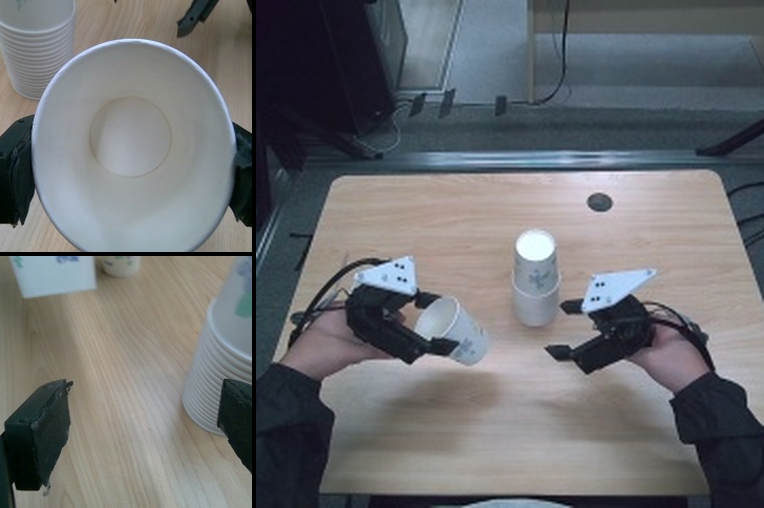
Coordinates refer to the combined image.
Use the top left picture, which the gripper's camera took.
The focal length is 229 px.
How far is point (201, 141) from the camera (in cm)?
9.2
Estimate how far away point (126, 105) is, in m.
0.12
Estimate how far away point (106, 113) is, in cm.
12.5
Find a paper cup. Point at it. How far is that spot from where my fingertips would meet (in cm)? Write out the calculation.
Where the fingertips would meet: at (117, 130), depth ≈ 11.2 cm
Paper cup: at (132, 152), depth ≈ 12.9 cm
Forward = object depth − fingertip depth = 12.9 − 11.2 = 1.7 cm
Right of the fingertips ≈ 1.0 cm
Down from the fingertips ≈ 1.3 cm
Distance = √(forward² + right² + down²) = √(1.7² + 1.0² + 1.3²) = 2.4 cm
